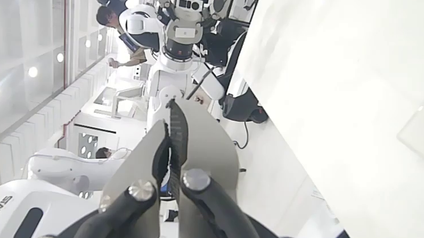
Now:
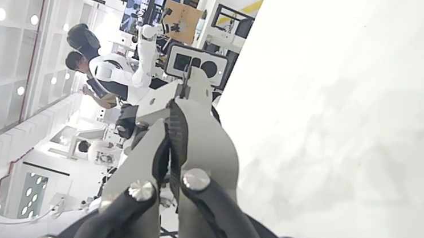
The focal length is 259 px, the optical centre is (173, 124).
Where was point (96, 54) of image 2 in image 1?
[124, 8]
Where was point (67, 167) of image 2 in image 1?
[113, 126]
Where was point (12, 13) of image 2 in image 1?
out of view
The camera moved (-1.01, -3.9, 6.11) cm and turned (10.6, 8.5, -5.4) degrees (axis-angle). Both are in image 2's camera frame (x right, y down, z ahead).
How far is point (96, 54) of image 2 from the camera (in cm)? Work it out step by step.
In image 1: (124, 8)
Lens distortion: small
With the camera's turn undone = (124, 8) rotated by (-10.6, -8.5, 5.4) degrees = (96, 53)
Shift in y = 53 - 54 = -1 px, too small to triangulate
Estimated depth ≈ 196.0 cm
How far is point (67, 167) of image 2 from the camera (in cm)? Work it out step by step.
In image 1: (113, 126)
Lens distortion: small
With the camera's turn undone = (113, 126) rotated by (-10.6, -8.5, 5.4) degrees = (67, 168)
Shift in y = 168 - 167 = 1 px, too small to triangulate
Estimated depth ≈ 520.6 cm
